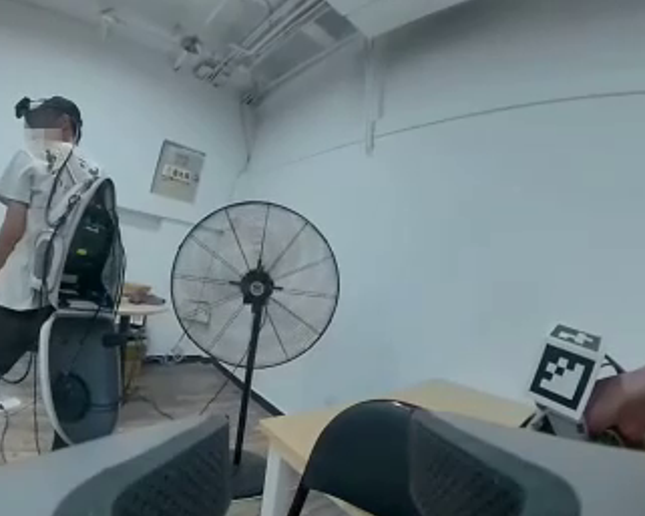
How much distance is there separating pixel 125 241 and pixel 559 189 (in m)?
3.369

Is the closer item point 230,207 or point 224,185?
point 230,207

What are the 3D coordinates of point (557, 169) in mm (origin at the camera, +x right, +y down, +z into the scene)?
(1098, -428, 1200)

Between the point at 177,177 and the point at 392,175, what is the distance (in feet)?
7.347

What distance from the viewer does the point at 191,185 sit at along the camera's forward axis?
10.029 feet

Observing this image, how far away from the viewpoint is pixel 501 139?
1.421m

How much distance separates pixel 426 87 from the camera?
181.6 cm

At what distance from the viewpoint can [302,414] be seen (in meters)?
0.780

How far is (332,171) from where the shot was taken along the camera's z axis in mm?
2307

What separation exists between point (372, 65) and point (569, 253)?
74.79 inches

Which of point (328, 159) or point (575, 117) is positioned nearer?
point (575, 117)

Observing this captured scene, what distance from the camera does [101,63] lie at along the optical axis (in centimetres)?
226.9

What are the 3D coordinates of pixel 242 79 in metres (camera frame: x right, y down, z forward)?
(-0.882, -1.994, 3.075)

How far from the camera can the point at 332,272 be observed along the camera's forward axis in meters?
1.455

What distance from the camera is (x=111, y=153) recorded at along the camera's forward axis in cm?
247.3

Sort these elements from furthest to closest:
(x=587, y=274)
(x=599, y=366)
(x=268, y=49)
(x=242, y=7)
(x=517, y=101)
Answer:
(x=268, y=49)
(x=242, y=7)
(x=517, y=101)
(x=587, y=274)
(x=599, y=366)

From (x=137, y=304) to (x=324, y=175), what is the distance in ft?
5.525

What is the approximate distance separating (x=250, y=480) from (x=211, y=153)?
10.139 ft

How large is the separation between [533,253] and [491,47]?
1296mm

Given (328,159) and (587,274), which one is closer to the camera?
(587,274)

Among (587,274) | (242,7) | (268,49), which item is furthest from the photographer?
(268,49)

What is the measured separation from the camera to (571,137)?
1161 millimetres

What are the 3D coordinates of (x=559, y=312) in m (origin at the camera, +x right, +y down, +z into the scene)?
(1.025, 0.223, 1.107)
